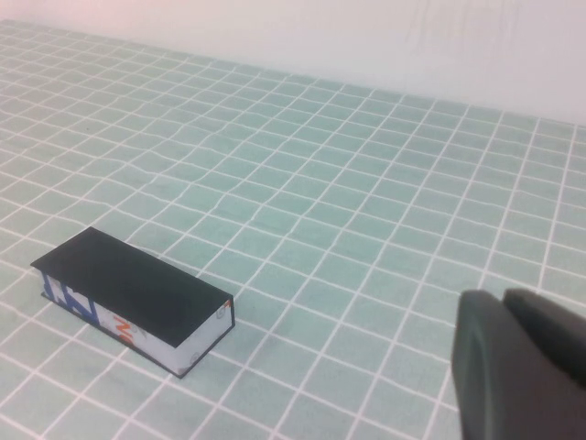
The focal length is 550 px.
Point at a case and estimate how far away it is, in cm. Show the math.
Pixel: (133, 297)
Endpoints: (109, 333), (154, 257)
Apparent size = √((154 - 109)² + (333 - 257)²) = 88 px
Real size ≈ 7.4 cm
Depth = focal length · real size / apparent size = 550 · 7.4 / 88 = 46.2 cm
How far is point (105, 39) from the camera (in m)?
1.04
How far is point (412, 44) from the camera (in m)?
0.81
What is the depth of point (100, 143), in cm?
73.2
